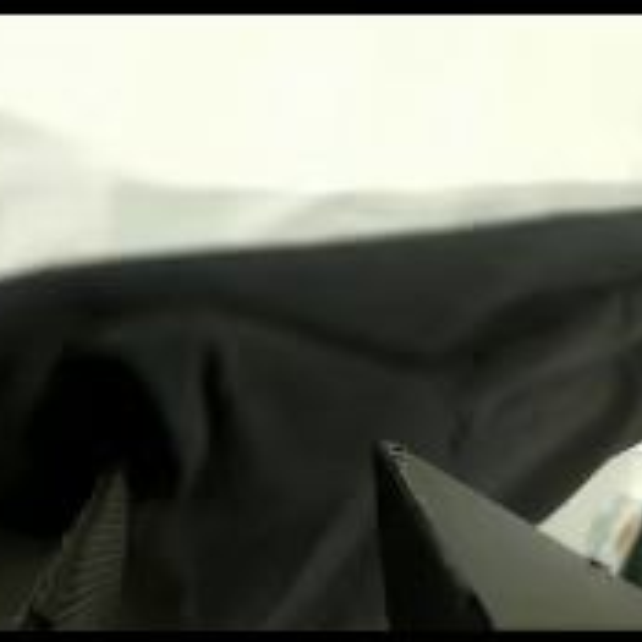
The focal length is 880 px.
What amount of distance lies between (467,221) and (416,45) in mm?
85

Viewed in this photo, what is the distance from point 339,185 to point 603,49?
0.175 metres

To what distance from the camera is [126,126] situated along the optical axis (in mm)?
193

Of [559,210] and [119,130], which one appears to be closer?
[119,130]

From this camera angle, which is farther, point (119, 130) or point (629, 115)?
point (629, 115)

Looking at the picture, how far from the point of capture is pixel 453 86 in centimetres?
29.6

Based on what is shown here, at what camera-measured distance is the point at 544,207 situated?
1.269 ft

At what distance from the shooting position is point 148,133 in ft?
0.652

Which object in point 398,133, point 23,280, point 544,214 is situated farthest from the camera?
point 544,214

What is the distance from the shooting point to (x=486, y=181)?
33.6 cm

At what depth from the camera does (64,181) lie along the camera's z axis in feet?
0.610

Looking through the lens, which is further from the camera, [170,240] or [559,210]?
[559,210]

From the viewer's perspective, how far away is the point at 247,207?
0.772 feet

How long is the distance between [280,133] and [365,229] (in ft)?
0.187

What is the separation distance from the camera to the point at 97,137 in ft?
0.617

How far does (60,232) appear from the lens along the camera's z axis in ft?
0.622

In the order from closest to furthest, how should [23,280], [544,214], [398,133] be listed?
[23,280]
[398,133]
[544,214]

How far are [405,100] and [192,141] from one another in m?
0.091

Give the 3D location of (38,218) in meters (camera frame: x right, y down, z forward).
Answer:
(-0.060, -0.022, 0.184)

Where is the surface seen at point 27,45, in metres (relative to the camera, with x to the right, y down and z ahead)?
(-0.057, -0.053, 0.168)

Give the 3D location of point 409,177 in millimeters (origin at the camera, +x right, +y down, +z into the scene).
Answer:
(29, -47, 293)

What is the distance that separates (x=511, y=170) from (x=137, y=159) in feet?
0.629

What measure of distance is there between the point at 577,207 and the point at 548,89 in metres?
0.081
